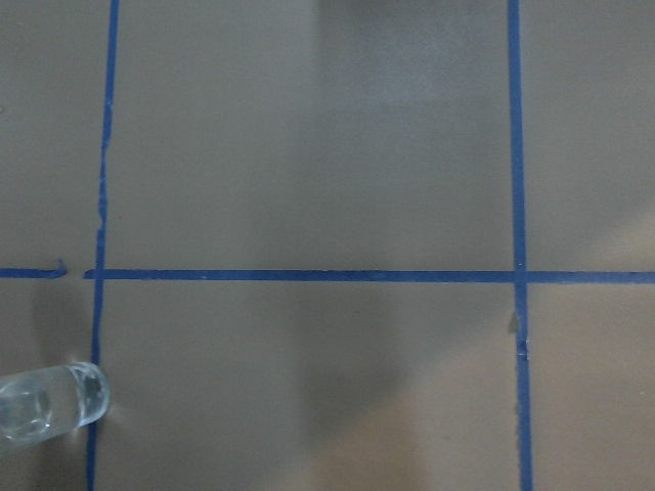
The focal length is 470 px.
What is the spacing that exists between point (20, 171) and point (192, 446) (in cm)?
34.0

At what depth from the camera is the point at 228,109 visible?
0.466 meters

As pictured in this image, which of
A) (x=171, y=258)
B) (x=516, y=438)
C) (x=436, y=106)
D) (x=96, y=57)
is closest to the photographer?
(x=516, y=438)

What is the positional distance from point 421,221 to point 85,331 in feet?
1.143

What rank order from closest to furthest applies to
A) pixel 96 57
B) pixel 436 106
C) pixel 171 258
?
pixel 436 106 → pixel 171 258 → pixel 96 57

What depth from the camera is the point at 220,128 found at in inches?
18.36

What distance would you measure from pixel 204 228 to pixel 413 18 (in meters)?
0.280

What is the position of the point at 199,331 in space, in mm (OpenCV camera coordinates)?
(-124, 84, 454)

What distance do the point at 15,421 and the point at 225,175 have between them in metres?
0.267

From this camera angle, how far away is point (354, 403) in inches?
16.65

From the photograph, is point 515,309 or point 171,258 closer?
point 515,309

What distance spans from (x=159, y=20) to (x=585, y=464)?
574mm

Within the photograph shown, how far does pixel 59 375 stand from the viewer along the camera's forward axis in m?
0.415

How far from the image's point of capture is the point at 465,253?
0.416 metres

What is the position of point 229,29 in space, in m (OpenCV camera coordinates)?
(-0.099, -0.215, 0.473)

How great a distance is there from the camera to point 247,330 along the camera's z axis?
44.5 centimetres

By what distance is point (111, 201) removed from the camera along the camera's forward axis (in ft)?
1.581

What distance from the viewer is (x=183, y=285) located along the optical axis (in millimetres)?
460

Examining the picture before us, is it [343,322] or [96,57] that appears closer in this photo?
[343,322]

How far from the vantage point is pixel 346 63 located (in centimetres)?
44.8

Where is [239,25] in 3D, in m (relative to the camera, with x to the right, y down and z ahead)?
(-0.088, -0.218, 0.471)

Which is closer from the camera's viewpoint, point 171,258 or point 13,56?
point 171,258

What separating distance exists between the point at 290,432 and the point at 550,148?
0.341 m
